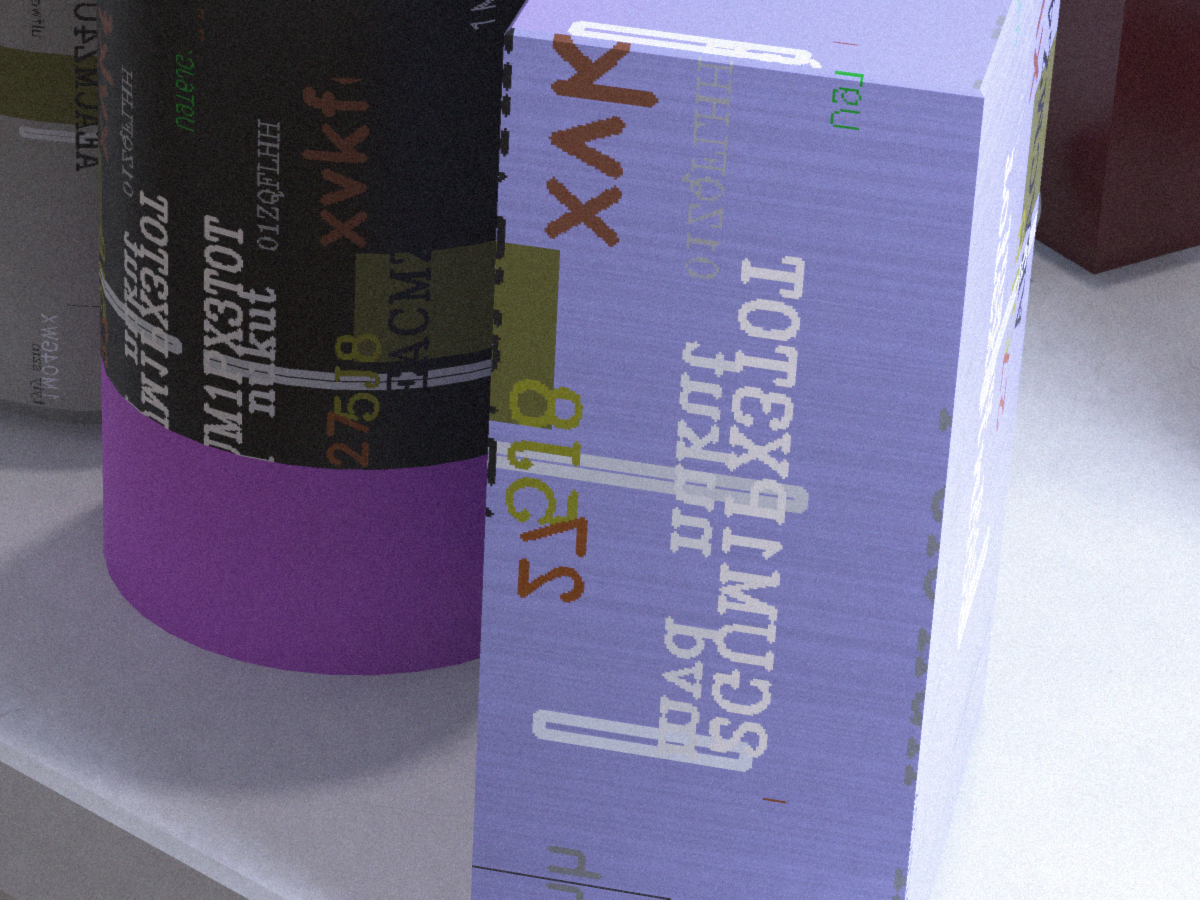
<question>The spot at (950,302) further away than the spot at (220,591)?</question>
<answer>no</answer>
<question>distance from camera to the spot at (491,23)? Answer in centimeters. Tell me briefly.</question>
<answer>The spot at (491,23) lies at roughly 65.7cm from the camera.</answer>
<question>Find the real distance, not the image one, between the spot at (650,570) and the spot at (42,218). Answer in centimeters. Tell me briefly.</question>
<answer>The distance from the spot at (650,570) to the spot at (42,218) is 20.4cm.</answer>
